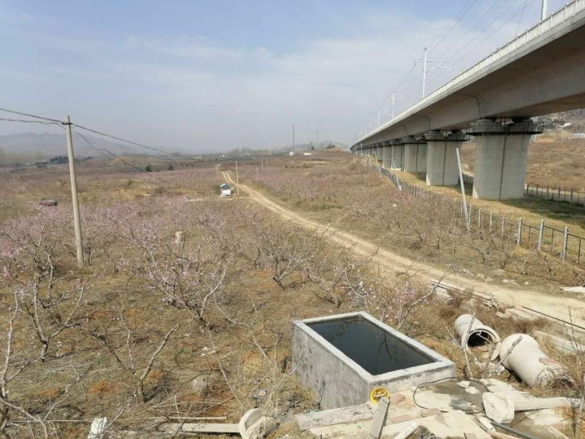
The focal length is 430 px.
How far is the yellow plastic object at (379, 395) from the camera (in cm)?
618.8
